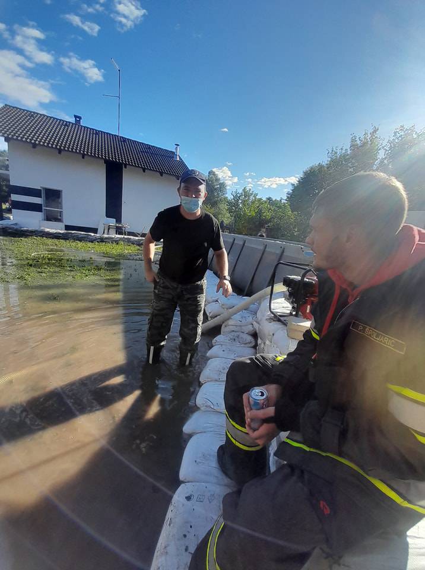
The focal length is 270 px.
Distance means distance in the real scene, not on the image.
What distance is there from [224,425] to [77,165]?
16.1m

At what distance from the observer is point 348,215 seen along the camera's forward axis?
886 mm

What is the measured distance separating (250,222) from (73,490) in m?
17.4

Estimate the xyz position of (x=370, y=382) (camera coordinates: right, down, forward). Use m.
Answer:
(0.45, 0.28, 0.78)

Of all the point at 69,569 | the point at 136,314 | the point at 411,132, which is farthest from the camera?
the point at 411,132

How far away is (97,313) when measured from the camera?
12.9 ft

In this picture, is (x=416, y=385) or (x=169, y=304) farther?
(x=169, y=304)

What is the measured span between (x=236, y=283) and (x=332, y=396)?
17.2ft

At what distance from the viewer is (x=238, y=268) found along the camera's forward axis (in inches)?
249

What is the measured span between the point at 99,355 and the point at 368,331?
269cm

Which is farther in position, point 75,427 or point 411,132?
point 411,132

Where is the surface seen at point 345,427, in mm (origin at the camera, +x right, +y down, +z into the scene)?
(398, 427, 809)

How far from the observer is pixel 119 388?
2354 millimetres

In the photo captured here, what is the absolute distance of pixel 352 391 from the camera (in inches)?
32.6

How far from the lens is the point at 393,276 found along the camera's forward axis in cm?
80

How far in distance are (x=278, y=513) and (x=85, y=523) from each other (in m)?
1.09

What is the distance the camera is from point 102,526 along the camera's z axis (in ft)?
4.27

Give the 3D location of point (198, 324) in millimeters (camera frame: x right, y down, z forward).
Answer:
(-137, 388, 2662)

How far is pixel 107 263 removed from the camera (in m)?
7.80

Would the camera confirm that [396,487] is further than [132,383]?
No

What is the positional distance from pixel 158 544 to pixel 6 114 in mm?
19117

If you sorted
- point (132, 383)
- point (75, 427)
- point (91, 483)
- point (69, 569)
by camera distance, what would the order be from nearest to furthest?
point (69, 569), point (91, 483), point (75, 427), point (132, 383)

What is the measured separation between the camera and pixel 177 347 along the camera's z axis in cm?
324
